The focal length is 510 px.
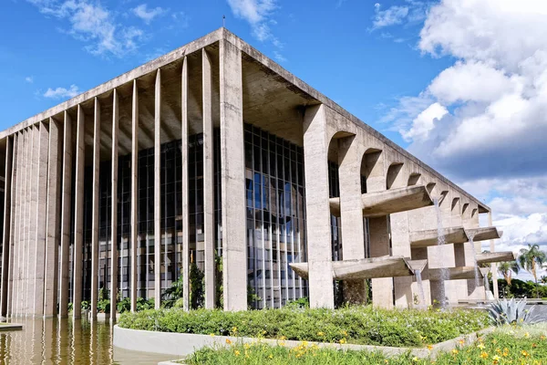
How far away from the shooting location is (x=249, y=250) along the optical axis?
29.2 metres

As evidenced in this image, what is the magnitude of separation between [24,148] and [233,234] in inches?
703

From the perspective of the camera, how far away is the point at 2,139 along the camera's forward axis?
31.9 metres

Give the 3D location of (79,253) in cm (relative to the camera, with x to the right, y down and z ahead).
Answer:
(-976, 356, 2553)

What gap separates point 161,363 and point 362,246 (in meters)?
18.5

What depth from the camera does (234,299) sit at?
18531 millimetres

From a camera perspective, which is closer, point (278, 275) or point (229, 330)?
point (229, 330)

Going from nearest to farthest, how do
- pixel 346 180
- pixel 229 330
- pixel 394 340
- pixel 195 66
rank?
1. pixel 394 340
2. pixel 229 330
3. pixel 195 66
4. pixel 346 180

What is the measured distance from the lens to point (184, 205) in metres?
20.3

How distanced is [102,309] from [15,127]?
40.1 feet

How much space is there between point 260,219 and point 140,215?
8.16 metres

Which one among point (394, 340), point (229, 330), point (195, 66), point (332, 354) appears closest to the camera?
point (332, 354)

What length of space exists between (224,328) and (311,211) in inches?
497

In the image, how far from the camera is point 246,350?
8.13 metres

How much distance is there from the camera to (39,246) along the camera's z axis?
2741 centimetres

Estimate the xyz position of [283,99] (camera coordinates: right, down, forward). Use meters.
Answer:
(0.48, -4.16, 25.58)

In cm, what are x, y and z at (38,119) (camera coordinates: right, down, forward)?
(-1334, -360, 2880)

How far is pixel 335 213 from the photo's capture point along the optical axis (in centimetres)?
2756

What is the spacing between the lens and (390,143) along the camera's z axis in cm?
3250

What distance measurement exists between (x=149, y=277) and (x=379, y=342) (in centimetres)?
2305

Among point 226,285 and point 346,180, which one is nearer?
point 226,285

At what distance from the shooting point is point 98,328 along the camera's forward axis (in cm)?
2011
